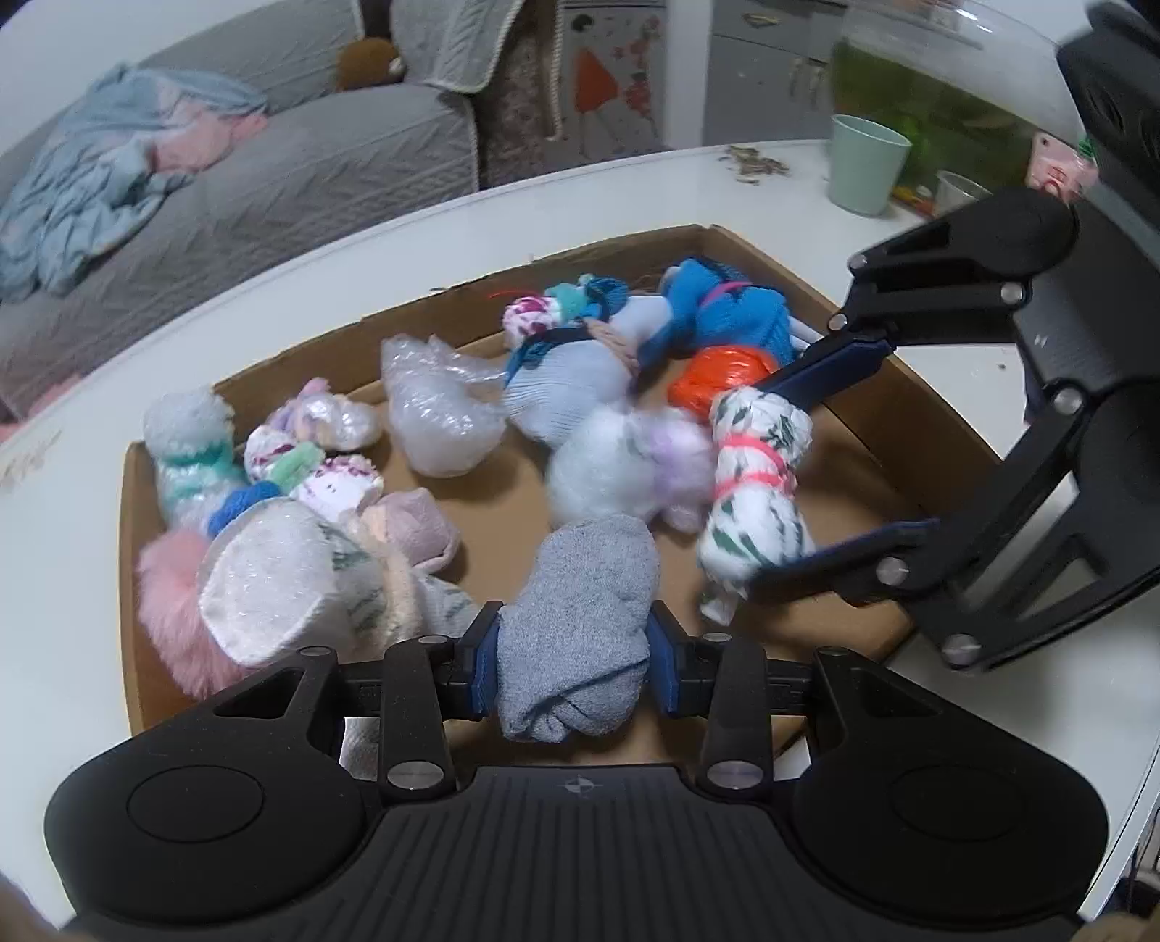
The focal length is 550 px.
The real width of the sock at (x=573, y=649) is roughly 4cm.
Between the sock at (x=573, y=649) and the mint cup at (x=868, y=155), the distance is 47cm.
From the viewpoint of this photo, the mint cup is 36cm away.
